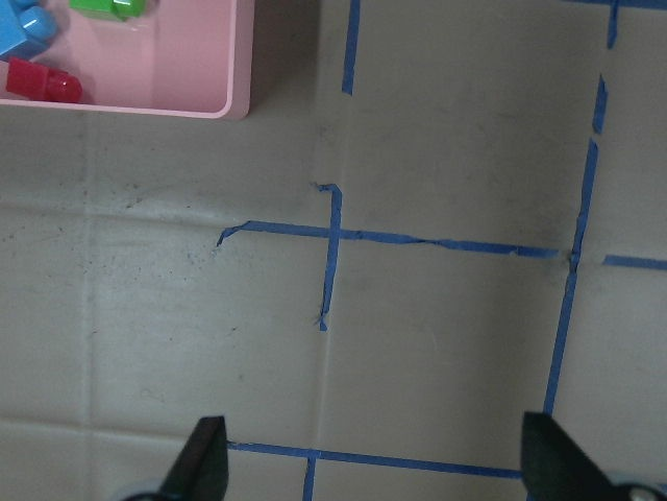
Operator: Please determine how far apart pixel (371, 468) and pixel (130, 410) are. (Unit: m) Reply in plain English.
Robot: Pixel (371, 468) and pixel (130, 410) sit about 0.267 m from each other.
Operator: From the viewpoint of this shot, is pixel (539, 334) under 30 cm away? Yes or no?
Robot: No.
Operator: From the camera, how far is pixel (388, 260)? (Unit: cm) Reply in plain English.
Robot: Pixel (388, 260) appears at a camera distance of 48.6 cm.
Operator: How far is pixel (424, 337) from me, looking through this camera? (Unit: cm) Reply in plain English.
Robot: Pixel (424, 337) lies at roughly 49.7 cm from the camera.
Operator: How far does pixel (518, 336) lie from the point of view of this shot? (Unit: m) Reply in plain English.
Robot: Looking through the camera, pixel (518, 336) is about 0.493 m away.
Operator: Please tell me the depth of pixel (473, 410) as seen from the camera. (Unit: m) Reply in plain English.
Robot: The depth of pixel (473, 410) is 0.508 m.
